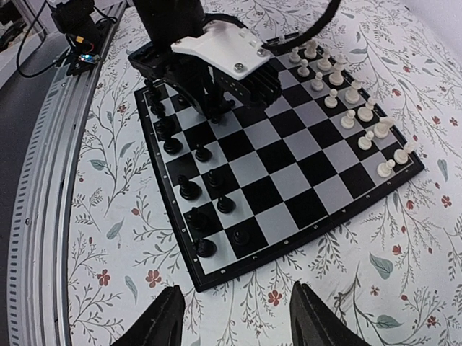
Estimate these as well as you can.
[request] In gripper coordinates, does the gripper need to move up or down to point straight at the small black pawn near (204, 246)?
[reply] To aim directly at the small black pawn near (204, 246), the end effector must shift, in its own frame, down.
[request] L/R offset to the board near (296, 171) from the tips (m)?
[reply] The lateral shift required before the jaws line up with the board near (296, 171) is 0.064 m to the right.
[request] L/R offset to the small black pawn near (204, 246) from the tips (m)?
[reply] The lateral shift required before the jaws line up with the small black pawn near (204, 246) is 0.025 m to the left.
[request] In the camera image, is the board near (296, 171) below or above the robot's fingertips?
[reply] In the camera image, the board near (296, 171) is above the robot's fingertips.
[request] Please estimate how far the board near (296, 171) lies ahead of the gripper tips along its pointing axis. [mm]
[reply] Ignoring sideways offset, the board near (296, 171) is ahead of the fingertips along the gripper's axis by 159 mm.
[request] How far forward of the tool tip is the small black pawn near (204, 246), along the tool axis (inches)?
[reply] The gripper's remaining advance to be level with the small black pawn near (204, 246) is 3.9 in.
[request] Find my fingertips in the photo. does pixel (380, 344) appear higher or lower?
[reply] Pixel (380, 344) is lower in the photo.
